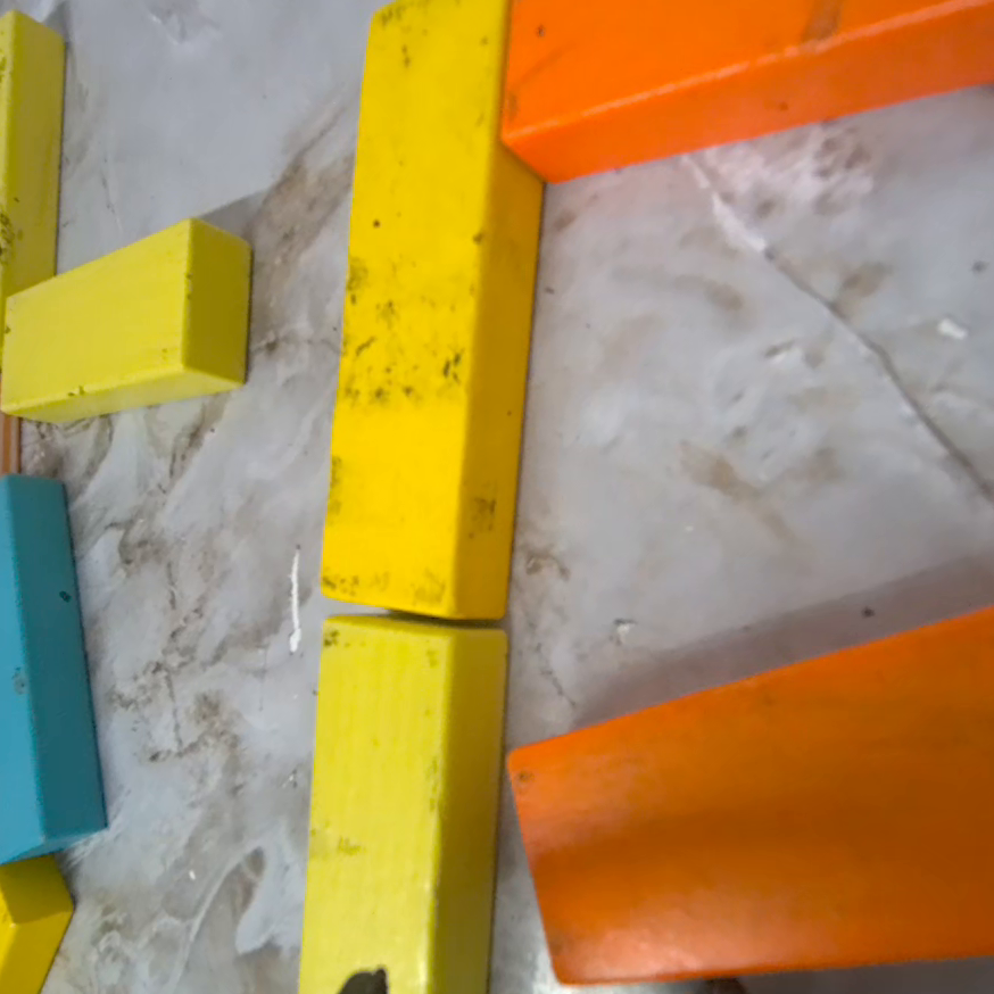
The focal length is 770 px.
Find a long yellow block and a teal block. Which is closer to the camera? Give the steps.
Long yellow block: at (447, 200), depth ≈ 11.2 cm
Teal block: at (22, 589), depth ≈ 19.2 cm
Compare the depths: 11.2 < 19.2
Closer to the camera: long yellow block
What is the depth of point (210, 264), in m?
0.157
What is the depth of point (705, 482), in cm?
10.3
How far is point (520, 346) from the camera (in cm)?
11.7
